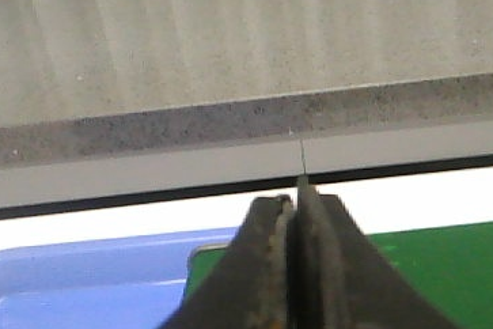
**Question:** Should the hand be moved left or right to match up with the blue tray at (29, 320)?
**Answer:** Left, judging by the image.

**Question:** How far is the blue tray at (29, 320) in front of your fingers, counting only the direction they point? Measure in centimeters.
**Answer:** I'd say 29.8cm.

**Question:** I'm the arm. In my wrist camera, how far is the blue tray at (29, 320) above or below where I'm pointing? Measure in centimeters.
**Answer:** Around 25.1cm down, I think.

